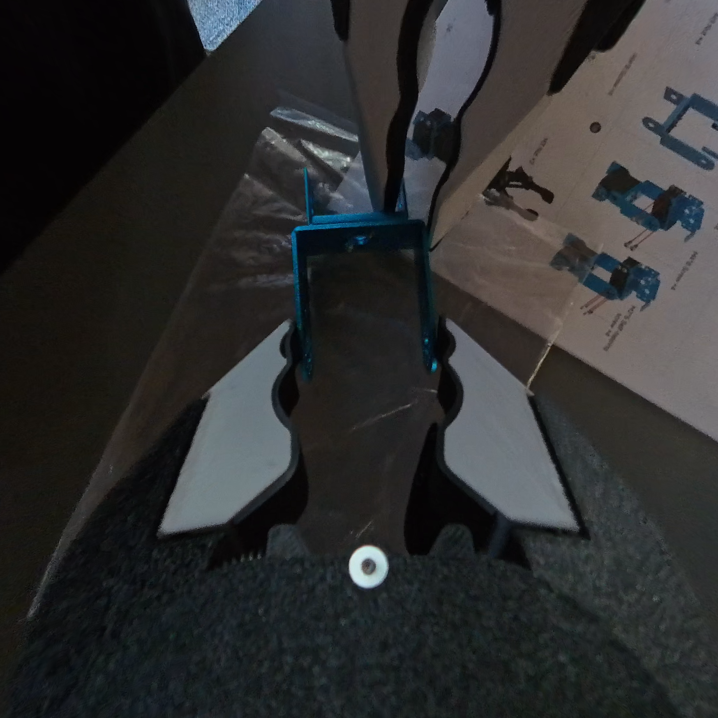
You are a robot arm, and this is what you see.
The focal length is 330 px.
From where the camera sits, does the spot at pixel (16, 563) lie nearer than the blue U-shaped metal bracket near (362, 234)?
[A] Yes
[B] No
[B] No
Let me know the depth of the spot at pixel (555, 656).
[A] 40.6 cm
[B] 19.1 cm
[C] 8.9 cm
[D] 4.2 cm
[D] 4.2 cm
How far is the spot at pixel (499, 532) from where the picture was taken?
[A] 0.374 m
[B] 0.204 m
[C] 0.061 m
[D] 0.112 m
[C] 0.061 m
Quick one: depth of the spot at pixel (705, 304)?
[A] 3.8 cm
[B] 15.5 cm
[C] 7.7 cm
[B] 15.5 cm
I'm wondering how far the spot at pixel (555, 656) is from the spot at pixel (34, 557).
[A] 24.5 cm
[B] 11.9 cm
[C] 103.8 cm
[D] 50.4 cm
[A] 24.5 cm
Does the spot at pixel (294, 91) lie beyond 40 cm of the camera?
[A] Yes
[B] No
[B] No
